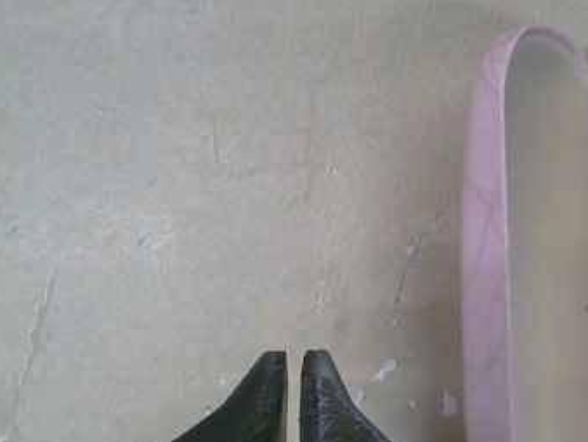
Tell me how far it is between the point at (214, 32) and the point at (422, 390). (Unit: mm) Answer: Around 122 mm.
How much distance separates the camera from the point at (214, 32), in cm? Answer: Around 20.0 cm.
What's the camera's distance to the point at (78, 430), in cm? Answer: Around 20.4 cm.
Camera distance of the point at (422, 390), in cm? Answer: Around 19.9 cm.
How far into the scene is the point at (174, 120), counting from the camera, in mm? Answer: Around 201 mm.
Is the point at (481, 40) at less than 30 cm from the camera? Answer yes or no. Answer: Yes.
